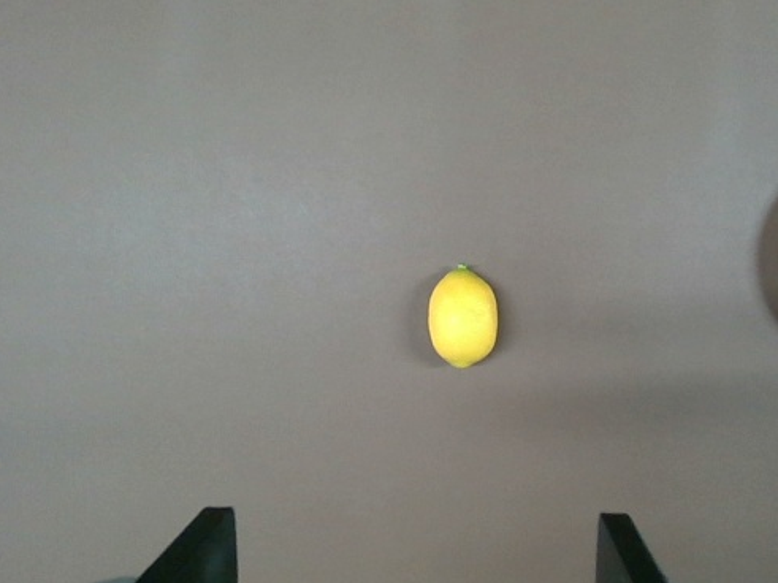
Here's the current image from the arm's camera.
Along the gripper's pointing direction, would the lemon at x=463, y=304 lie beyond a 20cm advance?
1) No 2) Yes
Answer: 2
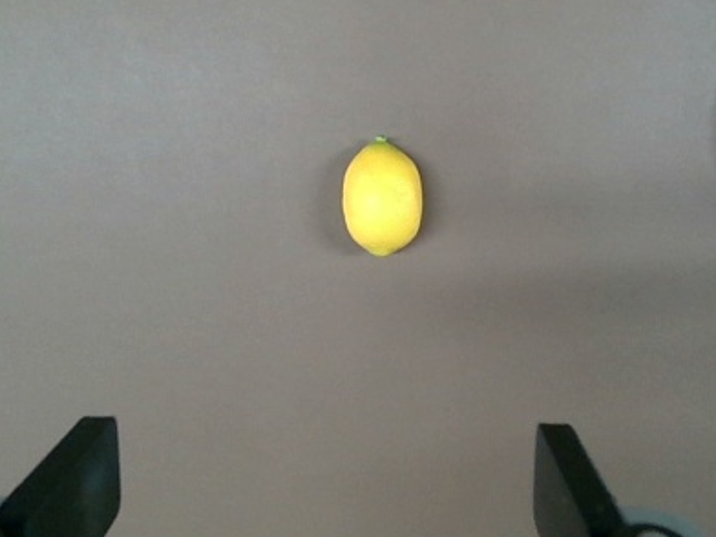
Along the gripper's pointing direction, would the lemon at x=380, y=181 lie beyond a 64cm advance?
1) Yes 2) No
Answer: 2
